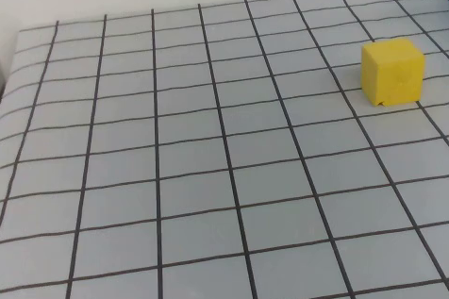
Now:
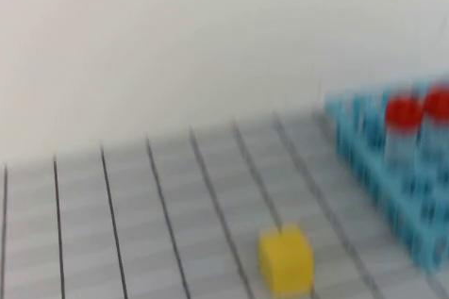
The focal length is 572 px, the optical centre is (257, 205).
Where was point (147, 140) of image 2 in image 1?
[245, 0]
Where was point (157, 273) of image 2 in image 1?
[251, 91]
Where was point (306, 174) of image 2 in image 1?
[414, 24]
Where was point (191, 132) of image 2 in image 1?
out of view
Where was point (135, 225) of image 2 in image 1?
[230, 58]
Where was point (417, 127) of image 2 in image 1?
out of view
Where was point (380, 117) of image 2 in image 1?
out of view
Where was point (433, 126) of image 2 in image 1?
out of view
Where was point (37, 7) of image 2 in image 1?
out of view
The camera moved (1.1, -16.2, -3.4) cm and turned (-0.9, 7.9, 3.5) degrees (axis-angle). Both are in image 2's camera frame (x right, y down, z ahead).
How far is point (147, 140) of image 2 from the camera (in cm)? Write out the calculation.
In image 1: (245, 0)
Lens distortion: small
With the camera's turn undone = (245, 0) rotated by (0.9, -7.9, -3.5) degrees = (152, -10)
Disparity in y = -10 − 140 = -150 px
Pixels from centre = -10 − 205 = -215 px
Depth = (focal length × move down − pixels from centre × move ahead) ÷ disparity = (572 × (-16.2) − (-215) × (-3.4)) ÷ (-150) = (-9266.4 − 731) ÷ (-150) = -9997.4 ÷ (-150) = 66.6 cm
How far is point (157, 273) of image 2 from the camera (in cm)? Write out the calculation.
In image 1: (251, 91)
Lens distortion: small
With the camera's turn undone = (251, 91) rotated by (0.9, -7.9, -3.5) degrees = (164, 83)
Disparity in y = 83 − 273 = -190 px
Pixels from centre = 83 − 205 = -122 px
Depth = (focal length × move down − pixels from centre × move ahead) ÷ disparity = (572 × (-16.2) − (-122) × (-3.4)) ÷ (-190) = (-9266.4 − 414.8) ÷ (-190) = -9681.2 ÷ (-190) = 51.0 cm
